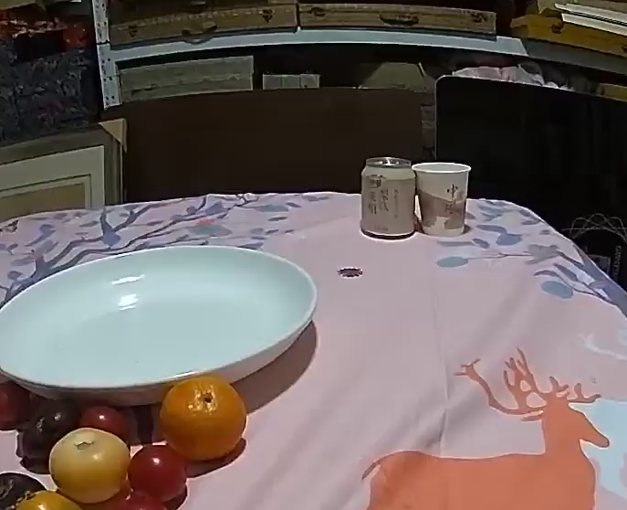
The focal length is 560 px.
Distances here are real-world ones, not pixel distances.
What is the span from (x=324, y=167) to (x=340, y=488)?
1.340 m

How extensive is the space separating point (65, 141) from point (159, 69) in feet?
1.141

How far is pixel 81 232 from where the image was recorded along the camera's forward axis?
74.1cm

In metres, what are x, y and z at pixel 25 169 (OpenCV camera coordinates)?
(-0.849, -0.306, 1.546)

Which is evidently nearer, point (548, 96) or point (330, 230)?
point (330, 230)

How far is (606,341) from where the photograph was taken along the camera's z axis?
0.417 m

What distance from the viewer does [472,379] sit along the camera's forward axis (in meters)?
0.353

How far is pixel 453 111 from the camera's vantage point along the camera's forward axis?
141.2cm

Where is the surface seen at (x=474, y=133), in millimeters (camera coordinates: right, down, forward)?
(416, -333, 1417)

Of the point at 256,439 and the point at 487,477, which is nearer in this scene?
the point at 487,477

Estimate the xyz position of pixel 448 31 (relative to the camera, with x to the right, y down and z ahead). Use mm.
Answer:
(377, -641, 1459)

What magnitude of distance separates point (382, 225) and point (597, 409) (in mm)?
381

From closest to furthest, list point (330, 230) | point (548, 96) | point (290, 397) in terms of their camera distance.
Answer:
1. point (290, 397)
2. point (330, 230)
3. point (548, 96)

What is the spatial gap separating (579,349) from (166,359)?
31.6 centimetres

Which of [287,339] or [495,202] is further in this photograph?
[495,202]

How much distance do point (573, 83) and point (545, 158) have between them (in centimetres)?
32.8

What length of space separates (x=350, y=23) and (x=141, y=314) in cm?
124.8

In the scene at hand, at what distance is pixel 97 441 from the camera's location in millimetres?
260

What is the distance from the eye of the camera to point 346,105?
1.519 meters

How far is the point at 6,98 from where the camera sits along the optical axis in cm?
163.5

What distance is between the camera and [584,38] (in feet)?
4.440

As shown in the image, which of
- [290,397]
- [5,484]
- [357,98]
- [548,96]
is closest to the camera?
[5,484]

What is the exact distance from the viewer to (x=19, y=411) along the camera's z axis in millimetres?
322
